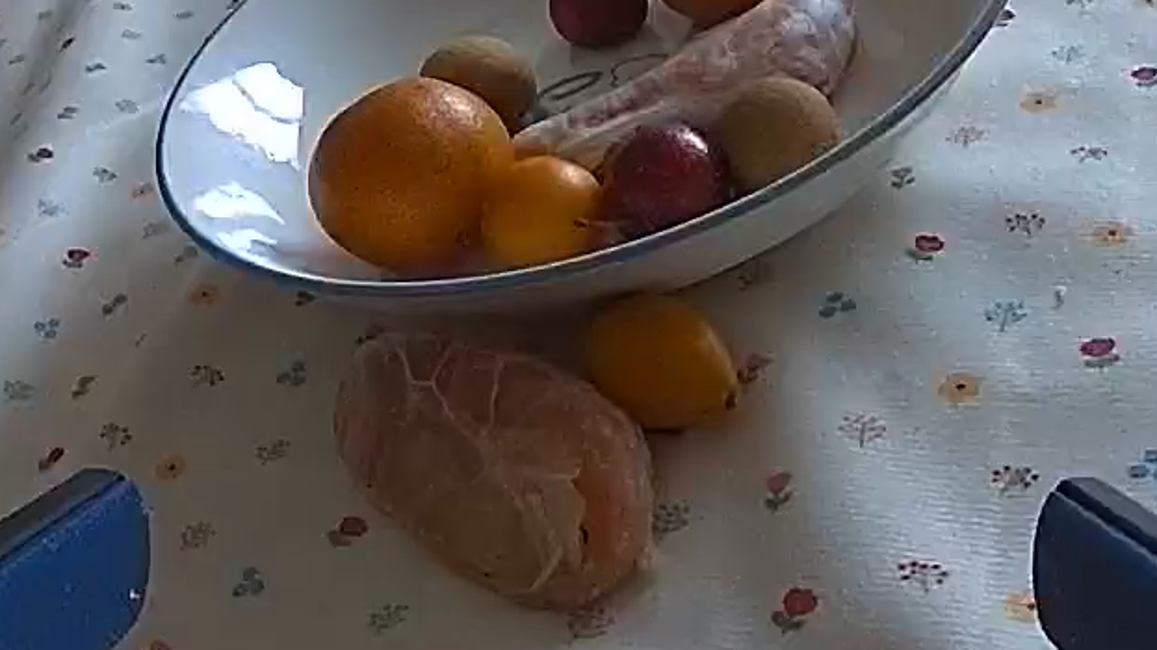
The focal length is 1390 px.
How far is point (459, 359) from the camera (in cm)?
24.9
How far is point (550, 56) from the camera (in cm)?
36.6
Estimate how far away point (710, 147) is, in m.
0.27
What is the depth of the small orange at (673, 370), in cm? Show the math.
Actual size: about 2.9 cm
Edge pixels: (601, 310), (725, 414)
Apparent size = sqrt((725 - 601)^2 + (414 - 310)^2) = 162 px
Distance = focal length * actual size / apparent size = 1390 * 2.9 / 162 = 24.9 cm
